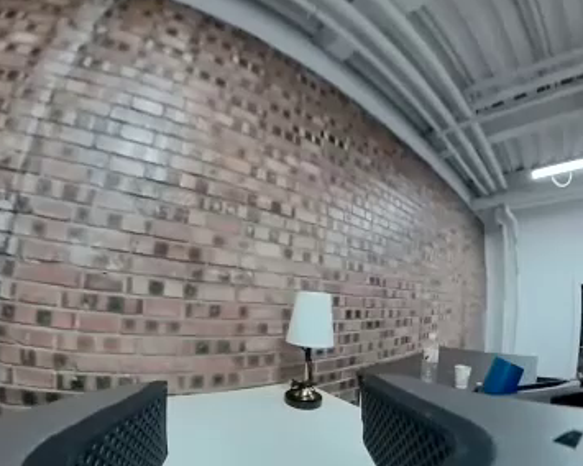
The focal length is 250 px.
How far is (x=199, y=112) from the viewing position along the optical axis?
0.874 meters

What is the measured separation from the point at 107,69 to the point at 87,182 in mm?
444

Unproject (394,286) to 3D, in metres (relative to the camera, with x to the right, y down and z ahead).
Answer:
(0.657, 0.328, 1.490)

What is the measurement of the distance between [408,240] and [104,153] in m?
1.777

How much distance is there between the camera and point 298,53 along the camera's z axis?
1316mm

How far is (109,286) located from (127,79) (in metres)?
0.722

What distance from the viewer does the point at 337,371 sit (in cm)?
107.8

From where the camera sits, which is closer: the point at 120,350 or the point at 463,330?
the point at 120,350

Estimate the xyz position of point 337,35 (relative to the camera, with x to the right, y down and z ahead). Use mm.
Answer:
(313, -1298, 1411)

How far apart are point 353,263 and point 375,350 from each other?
1.727 feet

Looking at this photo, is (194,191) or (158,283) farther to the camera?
(194,191)

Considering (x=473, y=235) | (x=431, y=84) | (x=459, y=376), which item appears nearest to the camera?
(x=459, y=376)

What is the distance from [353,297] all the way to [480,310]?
9.717ft

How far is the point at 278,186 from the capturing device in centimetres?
104.2

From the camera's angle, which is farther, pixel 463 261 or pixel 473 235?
pixel 473 235

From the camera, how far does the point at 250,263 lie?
897 millimetres

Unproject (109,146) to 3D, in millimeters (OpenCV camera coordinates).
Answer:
(-566, -286, 655)

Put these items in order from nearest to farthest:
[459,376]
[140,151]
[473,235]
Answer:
[140,151] → [459,376] → [473,235]

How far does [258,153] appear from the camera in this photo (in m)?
1.012

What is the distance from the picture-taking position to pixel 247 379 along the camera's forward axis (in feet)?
2.617

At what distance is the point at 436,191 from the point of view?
224.0 cm

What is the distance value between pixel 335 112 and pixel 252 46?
1.942 feet

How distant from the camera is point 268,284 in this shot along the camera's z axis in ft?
3.045
